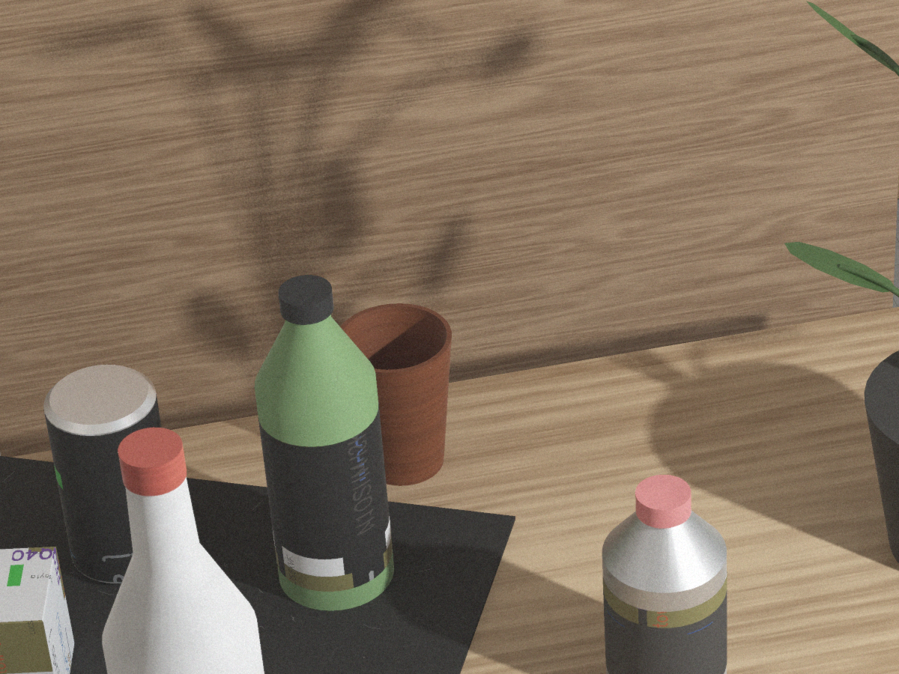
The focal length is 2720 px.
Tell me how far into the scene pixel (679, 584) sits, measured from the camera. Answer in m. Digits only.
Answer: 1.47
Guess how far the bottle near (323, 456) is from the lens. Answer in m. Digits only.
Answer: 1.54
Would the cup near (407, 385) be more than 1.2m from the camera in this shot?
Answer: Yes.
Identify whichever of pixel (60, 151) and pixel (892, 445) lies farther from the camera.
Answer: pixel (60, 151)
Distance to pixel (15, 618) exceeds distance to pixel (140, 533) by how much? Answer in m. Digits only.
Answer: 0.23
distance from pixel (60, 151) to the cup near (407, 385)? Answer in m. Digits only.
Answer: 0.48
Compute the norm of the vector from the bottle near (323, 456) to the can near (92, 461). Answer in m. Digits only.
Answer: 0.14
What's the distance from my viewpoint to the can near (92, 461)? Answer in m. Digits only.
Answer: 1.58
